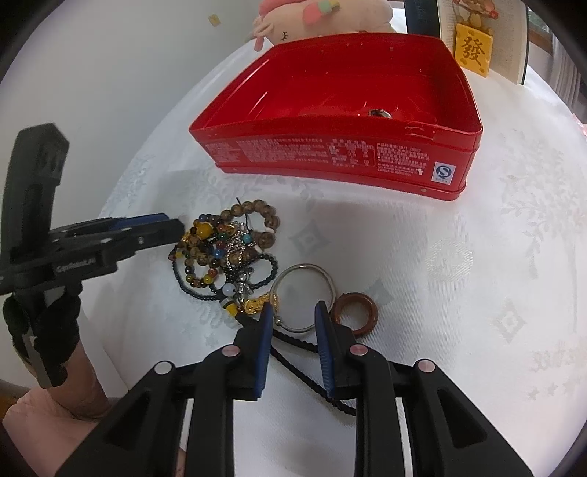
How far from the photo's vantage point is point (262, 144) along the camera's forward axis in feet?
0.56

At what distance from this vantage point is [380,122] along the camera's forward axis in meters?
0.11

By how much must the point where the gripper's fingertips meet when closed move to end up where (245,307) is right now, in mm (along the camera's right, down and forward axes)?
(-37, 6, 31)

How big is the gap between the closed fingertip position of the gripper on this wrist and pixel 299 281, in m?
0.03

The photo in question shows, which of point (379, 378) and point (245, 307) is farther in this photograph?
point (245, 307)

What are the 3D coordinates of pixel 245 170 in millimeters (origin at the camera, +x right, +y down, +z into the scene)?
(-49, -81, 216)

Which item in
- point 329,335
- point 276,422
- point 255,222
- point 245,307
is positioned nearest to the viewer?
point 329,335

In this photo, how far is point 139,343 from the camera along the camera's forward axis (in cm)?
18.8

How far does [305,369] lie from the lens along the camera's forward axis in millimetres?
132

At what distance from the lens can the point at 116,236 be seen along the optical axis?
10.9cm

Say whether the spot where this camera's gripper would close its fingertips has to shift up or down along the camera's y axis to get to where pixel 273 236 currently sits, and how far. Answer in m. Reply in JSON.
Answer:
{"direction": "up", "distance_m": 0.047}

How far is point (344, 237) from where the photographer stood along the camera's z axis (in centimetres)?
16.0

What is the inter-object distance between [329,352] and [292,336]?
0.07 meters

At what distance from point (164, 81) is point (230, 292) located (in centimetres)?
63.8

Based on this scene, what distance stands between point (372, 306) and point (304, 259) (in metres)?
0.06

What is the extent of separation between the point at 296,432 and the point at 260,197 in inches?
7.67

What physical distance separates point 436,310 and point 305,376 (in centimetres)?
9.3

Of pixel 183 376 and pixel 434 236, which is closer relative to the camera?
pixel 183 376

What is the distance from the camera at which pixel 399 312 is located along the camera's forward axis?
0.13 m

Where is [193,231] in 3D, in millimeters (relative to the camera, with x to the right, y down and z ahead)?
(-96, -17, 199)

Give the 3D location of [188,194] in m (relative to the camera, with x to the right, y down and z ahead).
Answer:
(-0.129, -0.067, 0.248)

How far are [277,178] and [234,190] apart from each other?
0.05 metres

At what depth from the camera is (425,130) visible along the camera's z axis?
3.88 inches

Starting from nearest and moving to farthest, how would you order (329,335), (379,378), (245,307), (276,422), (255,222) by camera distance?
(379,378), (329,335), (276,422), (245,307), (255,222)

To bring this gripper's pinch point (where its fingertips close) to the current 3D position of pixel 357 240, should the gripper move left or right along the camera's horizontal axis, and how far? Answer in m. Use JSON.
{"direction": "right", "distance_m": 0.044}

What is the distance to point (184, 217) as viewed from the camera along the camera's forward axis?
23.2cm

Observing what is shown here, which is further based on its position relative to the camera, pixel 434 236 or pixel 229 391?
pixel 434 236
